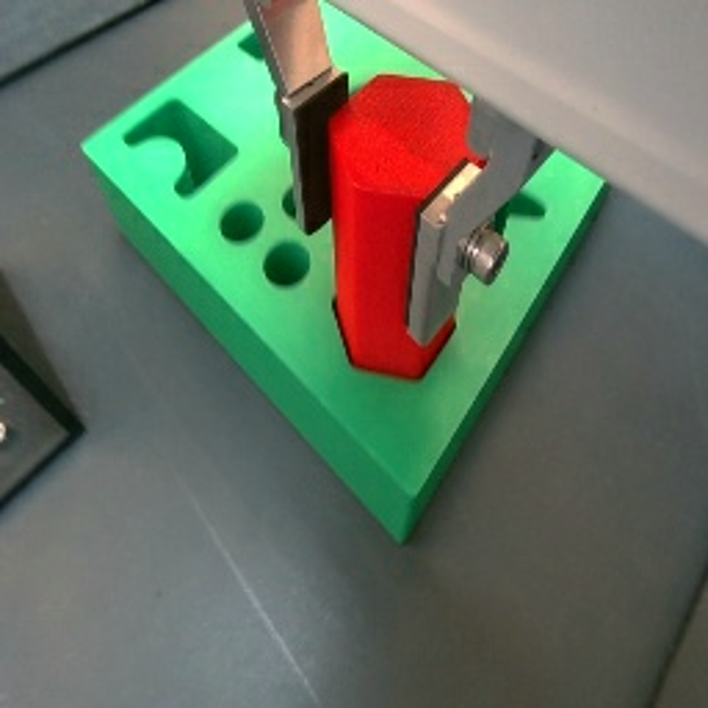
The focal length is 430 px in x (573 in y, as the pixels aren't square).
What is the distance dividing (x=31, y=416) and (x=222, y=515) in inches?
4.31

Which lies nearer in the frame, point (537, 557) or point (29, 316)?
point (537, 557)

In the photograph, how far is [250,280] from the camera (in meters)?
0.194

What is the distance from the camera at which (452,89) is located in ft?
0.464

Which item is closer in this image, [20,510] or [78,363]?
[20,510]

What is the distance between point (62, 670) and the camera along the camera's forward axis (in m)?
0.176

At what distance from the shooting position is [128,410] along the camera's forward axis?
225 mm

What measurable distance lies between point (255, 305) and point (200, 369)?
0.065 meters

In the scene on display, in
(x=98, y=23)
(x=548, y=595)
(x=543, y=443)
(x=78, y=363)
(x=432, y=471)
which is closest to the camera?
(x=432, y=471)

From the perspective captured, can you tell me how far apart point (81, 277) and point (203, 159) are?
93mm

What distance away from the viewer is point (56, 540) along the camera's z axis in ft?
0.647

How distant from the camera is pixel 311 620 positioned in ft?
0.597

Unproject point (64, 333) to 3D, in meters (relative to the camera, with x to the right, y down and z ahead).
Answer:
(-0.161, -0.009, 0.246)

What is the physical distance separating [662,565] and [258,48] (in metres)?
0.310

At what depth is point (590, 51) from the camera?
6.1 cm

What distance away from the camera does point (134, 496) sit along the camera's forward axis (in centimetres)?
20.6

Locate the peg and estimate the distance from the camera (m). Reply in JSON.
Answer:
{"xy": [394, 264], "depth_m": 0.136}

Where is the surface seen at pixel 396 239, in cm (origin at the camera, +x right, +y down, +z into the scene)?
(1.5, -2.6, 12.9)
